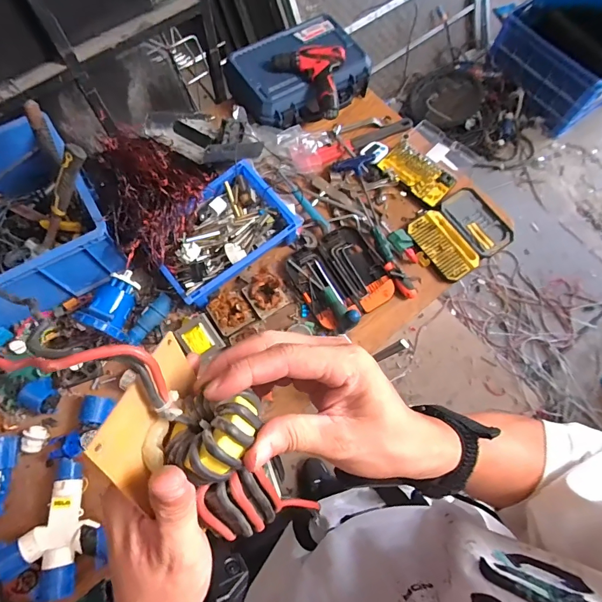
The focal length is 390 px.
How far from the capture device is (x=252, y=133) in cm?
99.8

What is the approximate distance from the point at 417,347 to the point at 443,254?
75.4 cm

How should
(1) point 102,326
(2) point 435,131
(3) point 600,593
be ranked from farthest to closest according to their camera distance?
(2) point 435,131 → (1) point 102,326 → (3) point 600,593

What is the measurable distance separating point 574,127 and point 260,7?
71.56 inches

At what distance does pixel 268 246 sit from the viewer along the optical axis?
88.2cm

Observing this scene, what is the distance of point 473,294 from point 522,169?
3.050ft

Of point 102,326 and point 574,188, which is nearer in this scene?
point 102,326

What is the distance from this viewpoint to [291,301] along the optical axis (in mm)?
916

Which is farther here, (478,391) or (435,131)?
(478,391)

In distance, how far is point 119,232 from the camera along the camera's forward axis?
2.504 ft

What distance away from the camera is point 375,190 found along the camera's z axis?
1.03 meters

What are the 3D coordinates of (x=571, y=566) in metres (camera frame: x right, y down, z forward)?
(0.189, 0.186, 0.270)

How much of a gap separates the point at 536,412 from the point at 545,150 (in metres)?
1.64

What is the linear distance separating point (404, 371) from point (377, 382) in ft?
4.83

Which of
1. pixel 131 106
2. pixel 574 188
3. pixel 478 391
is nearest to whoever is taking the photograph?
pixel 131 106

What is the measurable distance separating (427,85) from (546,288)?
4.216 ft

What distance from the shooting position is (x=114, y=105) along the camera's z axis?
1267 mm

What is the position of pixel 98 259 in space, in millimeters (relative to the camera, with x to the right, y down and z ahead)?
(-428, -88, 819)

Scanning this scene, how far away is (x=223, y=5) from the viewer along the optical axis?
5.919 feet

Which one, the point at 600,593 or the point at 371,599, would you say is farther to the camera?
the point at 371,599

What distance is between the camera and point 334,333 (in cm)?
87.8

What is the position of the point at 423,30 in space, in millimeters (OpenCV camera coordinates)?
(656, -1449, 2071)

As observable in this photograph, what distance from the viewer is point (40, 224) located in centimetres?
84.9
